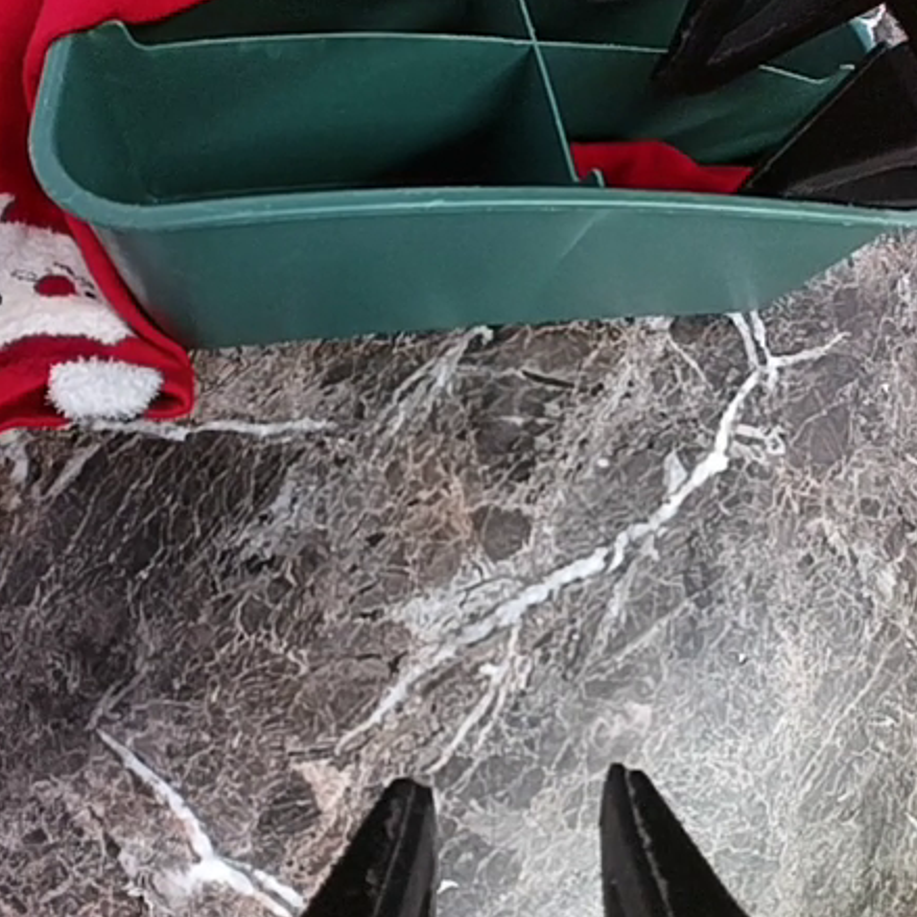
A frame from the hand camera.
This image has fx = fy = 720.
**Question:** remaining TCP advance to the green divided tray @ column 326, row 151?
**Answer:** 14.8 cm ahead.

**Question:** remaining TCP advance to the sock @ column 30, row 337?
**Answer:** 8.1 cm ahead.

**Question:** lateral/vertical alignment correction for the sock @ column 30, row 337
**Answer:** Just 11.6 cm to the left and 4.4 cm up.

